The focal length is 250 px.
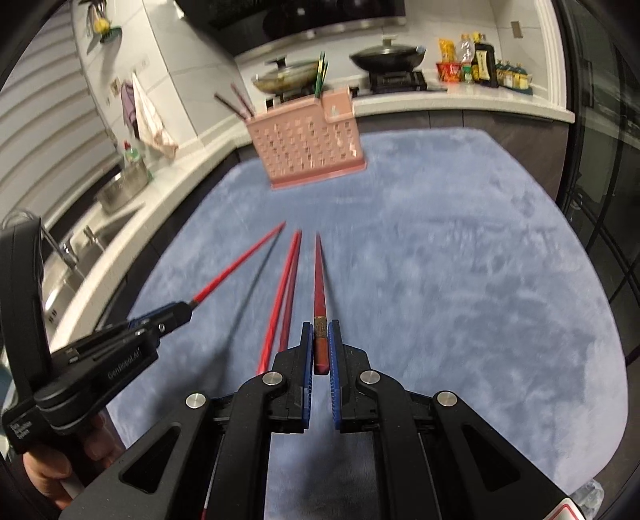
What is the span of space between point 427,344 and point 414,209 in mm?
189

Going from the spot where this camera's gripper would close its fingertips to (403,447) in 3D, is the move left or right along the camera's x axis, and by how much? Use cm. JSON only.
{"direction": "right", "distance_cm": 1.8}

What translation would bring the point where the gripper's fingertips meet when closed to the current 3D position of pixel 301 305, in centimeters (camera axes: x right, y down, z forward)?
(-2.3, 0.1, 12.5)

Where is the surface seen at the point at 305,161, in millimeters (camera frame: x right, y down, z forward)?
(-29, -189, 406)

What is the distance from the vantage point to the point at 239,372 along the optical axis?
0.219 meters

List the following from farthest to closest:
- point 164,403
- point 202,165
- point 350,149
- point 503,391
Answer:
point 202,165 > point 350,149 > point 164,403 > point 503,391

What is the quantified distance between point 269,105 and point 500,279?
1.041m

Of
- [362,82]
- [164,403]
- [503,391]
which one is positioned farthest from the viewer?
[362,82]

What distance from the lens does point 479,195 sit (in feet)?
0.955

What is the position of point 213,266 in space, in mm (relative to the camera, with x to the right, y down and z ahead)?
(-162, -4, 345)

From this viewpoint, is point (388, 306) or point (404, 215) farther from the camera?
point (404, 215)

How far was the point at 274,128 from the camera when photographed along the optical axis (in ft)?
1.182

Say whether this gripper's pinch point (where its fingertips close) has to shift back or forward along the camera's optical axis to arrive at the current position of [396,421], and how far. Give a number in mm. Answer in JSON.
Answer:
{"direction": "back", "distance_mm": 76}

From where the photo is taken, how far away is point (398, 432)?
1.94 inches

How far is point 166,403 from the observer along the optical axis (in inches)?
8.18

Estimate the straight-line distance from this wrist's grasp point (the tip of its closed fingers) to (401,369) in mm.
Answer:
93

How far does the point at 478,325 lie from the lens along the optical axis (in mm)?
182

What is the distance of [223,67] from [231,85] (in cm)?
11.4

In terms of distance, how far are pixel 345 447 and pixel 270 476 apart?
0.066m

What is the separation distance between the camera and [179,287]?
1.102 ft

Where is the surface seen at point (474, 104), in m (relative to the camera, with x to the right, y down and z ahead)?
(0.480, -0.518, 0.540)

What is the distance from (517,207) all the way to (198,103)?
1.072 m

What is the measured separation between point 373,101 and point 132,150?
100.3cm

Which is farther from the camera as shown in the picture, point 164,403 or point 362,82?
point 362,82

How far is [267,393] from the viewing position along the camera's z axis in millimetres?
66

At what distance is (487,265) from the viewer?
0.217 m

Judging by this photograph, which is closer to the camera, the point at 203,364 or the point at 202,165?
the point at 203,364
